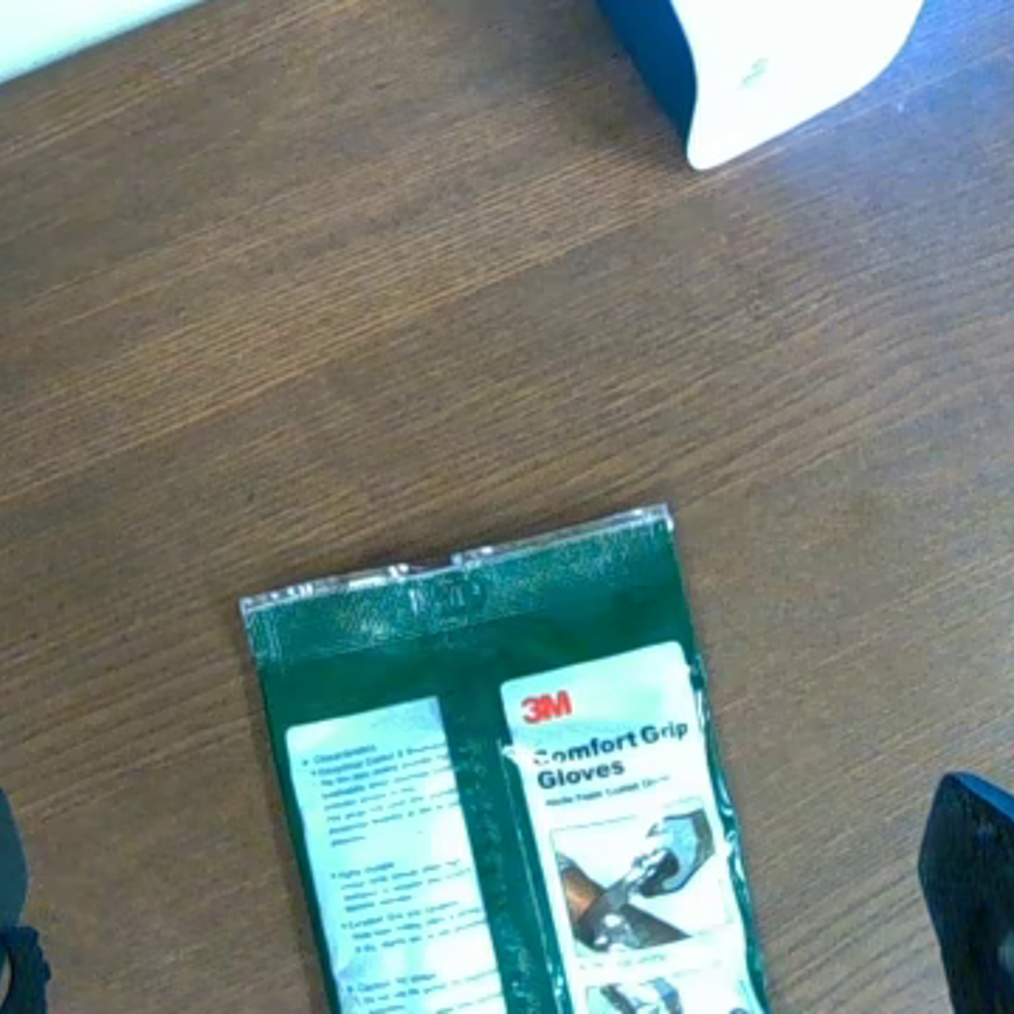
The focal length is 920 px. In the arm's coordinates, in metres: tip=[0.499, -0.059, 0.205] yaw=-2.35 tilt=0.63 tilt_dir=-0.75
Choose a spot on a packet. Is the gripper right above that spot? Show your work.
Packet: pixel (511, 806)
Going straight down, the gripper lands at: (487, 724)
Error right in the picture ≈ 0.008 m
Error up in the picture ≈ -0.025 m
Picture right, in the arm's axes = (cos(yaw), sin(yaw)) = (cos(-2.35), sin(-2.35)) = (-0.703, -0.711)
Picture up, in the arm's axes = (-sin(yaw), cos(yaw)) = (0.711, -0.703)
Move = error right × picture right + error up × picture up = 0.008 × (-0.703, -0.711) + (-0.025) × (0.711, -0.703) = (-0.023, 0.012) m
Goal = tip + move = (0.499, -0.059) + (-0.023, 0.012) = (0.476, -0.047) m
Length of the move = √((-0.023)² + 0.012²) = 0.026 m
Lined up (within 0.02 m)? 0.026 ≥ 0.02, so no
